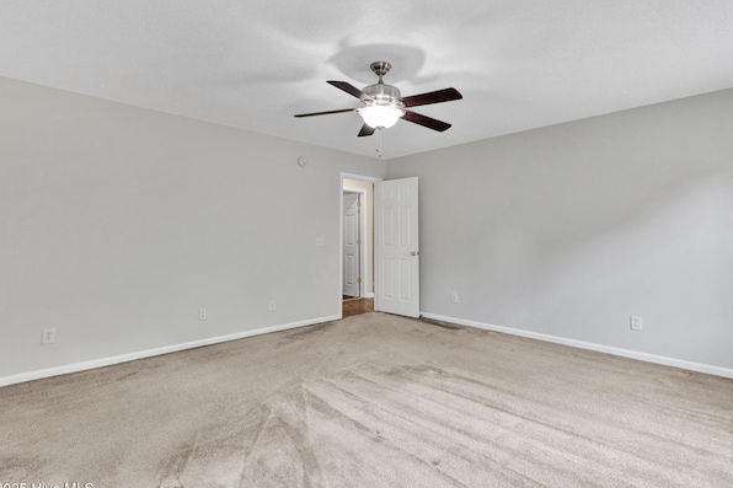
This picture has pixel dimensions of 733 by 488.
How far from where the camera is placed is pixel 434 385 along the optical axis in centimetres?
286

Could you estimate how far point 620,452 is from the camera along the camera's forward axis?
1925mm

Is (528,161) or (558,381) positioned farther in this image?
(528,161)

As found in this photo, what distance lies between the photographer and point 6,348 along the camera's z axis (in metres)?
2.95

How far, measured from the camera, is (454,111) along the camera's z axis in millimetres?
3697

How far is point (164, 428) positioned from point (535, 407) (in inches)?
97.3

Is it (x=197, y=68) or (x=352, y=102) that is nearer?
(x=197, y=68)

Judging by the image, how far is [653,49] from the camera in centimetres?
247

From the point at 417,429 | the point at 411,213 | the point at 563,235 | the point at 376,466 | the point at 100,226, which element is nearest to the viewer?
the point at 376,466

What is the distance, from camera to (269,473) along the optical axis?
1768 mm

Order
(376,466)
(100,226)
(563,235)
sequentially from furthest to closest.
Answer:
1. (563,235)
2. (100,226)
3. (376,466)

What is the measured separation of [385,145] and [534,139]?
1.95m

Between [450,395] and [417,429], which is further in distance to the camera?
[450,395]

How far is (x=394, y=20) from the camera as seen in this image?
85.6 inches

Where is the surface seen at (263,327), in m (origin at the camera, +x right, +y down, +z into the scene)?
(-1.28, 1.05, 4.49)

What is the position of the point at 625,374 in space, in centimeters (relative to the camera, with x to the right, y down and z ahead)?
(231, 116, 309)

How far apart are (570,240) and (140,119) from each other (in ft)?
15.4

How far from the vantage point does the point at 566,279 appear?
3.97 metres

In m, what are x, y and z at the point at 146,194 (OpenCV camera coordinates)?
(-2.19, -0.49, 3.63)

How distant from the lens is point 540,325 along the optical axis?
417cm

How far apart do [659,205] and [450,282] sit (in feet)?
8.31

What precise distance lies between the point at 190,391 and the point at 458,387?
210 centimetres

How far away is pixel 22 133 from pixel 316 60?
8.36 ft
